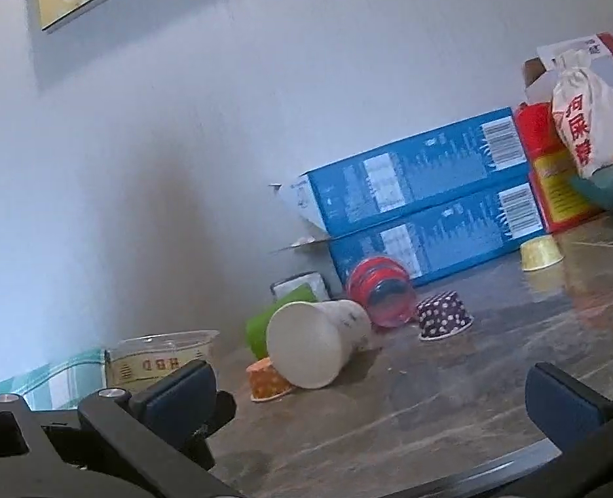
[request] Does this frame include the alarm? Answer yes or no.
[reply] No
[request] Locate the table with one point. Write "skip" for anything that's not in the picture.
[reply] (606, 324)
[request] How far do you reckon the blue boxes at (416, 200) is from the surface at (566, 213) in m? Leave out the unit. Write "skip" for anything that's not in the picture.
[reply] 0.235
